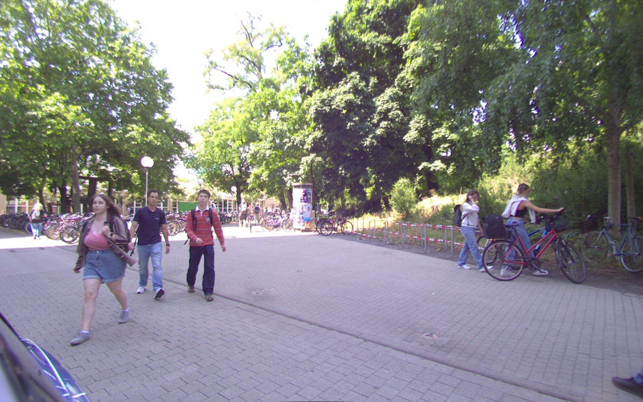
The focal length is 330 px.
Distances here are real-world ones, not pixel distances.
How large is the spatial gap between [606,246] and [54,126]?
2547cm

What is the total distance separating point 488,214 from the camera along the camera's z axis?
20.7 ft

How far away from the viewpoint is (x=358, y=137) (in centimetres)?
1683

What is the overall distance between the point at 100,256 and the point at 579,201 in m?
13.7

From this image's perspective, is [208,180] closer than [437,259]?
No

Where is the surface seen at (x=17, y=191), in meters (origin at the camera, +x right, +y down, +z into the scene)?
(-22.10, -0.60, 24.68)

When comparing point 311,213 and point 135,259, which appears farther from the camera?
point 311,213

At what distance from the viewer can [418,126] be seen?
53.7 feet

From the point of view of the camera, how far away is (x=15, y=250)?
12.0 m

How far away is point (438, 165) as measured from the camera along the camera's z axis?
1592 centimetres

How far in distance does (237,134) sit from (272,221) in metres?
14.3

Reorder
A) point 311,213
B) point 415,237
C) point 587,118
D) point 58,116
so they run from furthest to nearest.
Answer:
point 58,116 → point 311,213 → point 415,237 → point 587,118

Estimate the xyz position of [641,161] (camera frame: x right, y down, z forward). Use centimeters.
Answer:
(658, -75, 677)

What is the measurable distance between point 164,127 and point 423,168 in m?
18.5

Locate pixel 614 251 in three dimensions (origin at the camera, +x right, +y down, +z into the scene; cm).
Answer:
(600, 102, 673)

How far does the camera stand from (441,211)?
13440mm

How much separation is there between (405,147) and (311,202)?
233 inches

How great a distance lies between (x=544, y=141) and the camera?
301 inches

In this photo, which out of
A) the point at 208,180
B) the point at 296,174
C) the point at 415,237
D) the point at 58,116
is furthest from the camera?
the point at 208,180

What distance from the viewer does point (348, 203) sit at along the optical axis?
27613 millimetres

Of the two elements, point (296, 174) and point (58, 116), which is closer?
point (296, 174)

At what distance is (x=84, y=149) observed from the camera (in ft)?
91.2

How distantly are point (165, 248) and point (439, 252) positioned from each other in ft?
23.5
